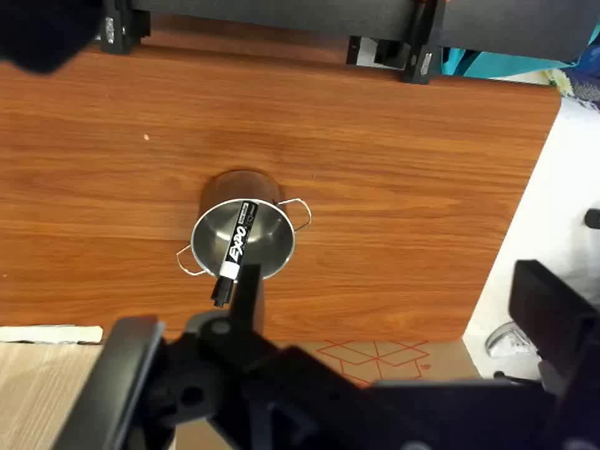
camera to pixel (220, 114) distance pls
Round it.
42 cm
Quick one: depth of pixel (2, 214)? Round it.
45 cm
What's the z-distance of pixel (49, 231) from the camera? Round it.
47 cm
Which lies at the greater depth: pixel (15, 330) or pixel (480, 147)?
pixel (15, 330)
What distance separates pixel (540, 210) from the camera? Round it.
140 cm
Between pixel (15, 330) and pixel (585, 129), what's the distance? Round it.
142 cm
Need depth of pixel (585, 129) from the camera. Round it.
129 cm
